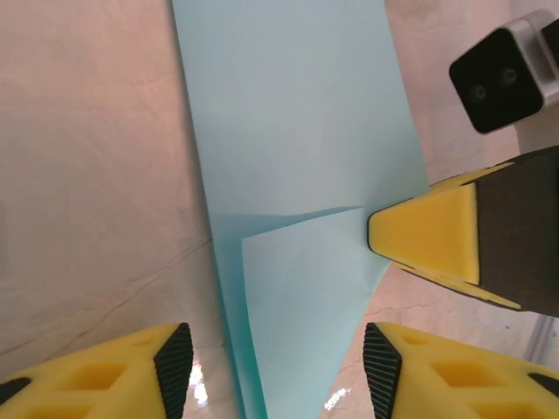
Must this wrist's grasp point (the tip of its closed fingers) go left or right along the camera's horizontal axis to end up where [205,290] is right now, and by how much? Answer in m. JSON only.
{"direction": "left", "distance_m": 0.023}

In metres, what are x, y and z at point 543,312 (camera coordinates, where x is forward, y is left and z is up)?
(0.116, -0.092, -0.035)

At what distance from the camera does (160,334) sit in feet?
0.266

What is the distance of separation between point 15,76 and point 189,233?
0.195 ft

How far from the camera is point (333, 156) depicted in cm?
14.3

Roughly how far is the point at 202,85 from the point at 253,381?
104mm

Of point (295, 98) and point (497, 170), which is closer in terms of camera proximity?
point (497, 170)

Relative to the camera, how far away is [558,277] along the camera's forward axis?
0.115m

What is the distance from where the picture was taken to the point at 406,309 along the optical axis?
0.211m

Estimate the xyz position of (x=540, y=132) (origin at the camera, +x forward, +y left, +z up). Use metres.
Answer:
(0.165, -0.129, 0.038)

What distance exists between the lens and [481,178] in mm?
117

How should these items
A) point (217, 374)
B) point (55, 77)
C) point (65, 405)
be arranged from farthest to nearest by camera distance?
point (217, 374), point (55, 77), point (65, 405)

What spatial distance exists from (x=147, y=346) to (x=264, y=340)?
0.054 meters

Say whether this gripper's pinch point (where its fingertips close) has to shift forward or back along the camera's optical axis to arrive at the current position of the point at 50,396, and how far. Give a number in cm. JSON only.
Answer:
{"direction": "back", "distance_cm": 3.5}

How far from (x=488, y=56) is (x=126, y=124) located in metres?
0.163

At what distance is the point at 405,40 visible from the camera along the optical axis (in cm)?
23.4

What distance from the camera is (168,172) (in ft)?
0.346

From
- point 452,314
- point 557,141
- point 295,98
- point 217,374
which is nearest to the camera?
point 217,374

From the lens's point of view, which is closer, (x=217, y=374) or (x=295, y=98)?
(x=217, y=374)

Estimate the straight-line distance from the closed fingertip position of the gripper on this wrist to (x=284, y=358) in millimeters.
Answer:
38

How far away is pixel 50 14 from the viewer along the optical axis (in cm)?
8.5

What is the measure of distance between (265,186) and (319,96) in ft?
0.157

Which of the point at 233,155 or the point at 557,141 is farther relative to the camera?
the point at 557,141

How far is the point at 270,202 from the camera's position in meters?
0.129

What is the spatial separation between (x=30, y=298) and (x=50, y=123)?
0.042 metres

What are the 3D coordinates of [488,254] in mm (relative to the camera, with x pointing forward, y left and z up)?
(115, -72, -15)

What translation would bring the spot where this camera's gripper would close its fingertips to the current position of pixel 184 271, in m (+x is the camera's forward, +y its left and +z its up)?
(0.014, 0.029, 0.016)
